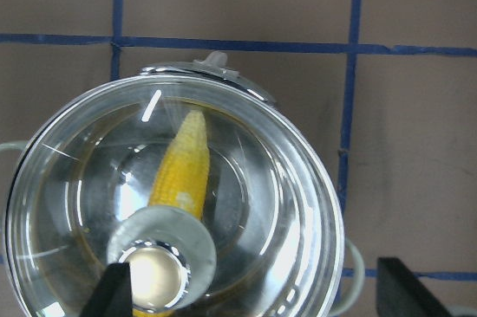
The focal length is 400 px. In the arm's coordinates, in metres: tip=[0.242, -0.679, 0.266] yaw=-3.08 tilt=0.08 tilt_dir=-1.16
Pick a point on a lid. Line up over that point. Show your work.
Lid: at (183, 144)
Spot straight below the gripper: (241, 178)
Gap right in the picture ≈ -0.050 m
Gap up in the picture ≈ 0.037 m
Picture right, in the arm's axes = (cos(yaw), sin(yaw)) = (cos(-3.08), sin(-3.08)) = (-0.998, -0.062)
Picture up, in the arm's axes = (-sin(yaw), cos(yaw)) = (0.062, -0.998)
Move = gap right × picture right + gap up × picture up = -0.050 × (-0.998, -0.062) + 0.037 × (0.062, -0.998) = (0.052, -0.034) m
New position = tip + move = (0.242, -0.679) + (0.052, -0.034) = (0.294, -0.713) m
Length of the move = √(0.052² + (-0.034)²) = 0.062 m
Already lined up (within 0.02 m)? 0.062 ≥ 0.02, so no
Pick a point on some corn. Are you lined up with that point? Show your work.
Corn: at (181, 178)
Spot straight below the gripper: (241, 178)
Gap right in the picture ≈ -0.051 m
Gap up in the picture ≈ 0.009 m
Picture right, in the arm's axes = (cos(yaw), sin(yaw)) = (cos(-3.08), sin(-3.08)) = (-0.998, -0.062)
Picture up, in the arm's axes = (-sin(yaw), cos(yaw)) = (0.062, -0.998)
Move = gap right × picture right + gap up × picture up = -0.051 × (-0.998, -0.062) + 0.009 × (0.062, -0.998) = (0.051, -0.006) m
New position = tip + move = (0.242, -0.679) + (0.051, -0.006) = (0.293, -0.685) m
Length of the move = √(0.051² + (-0.006)²) = 0.051 m
Lined up (within 0.02 m)? 0.051 ≥ 0.02, so no
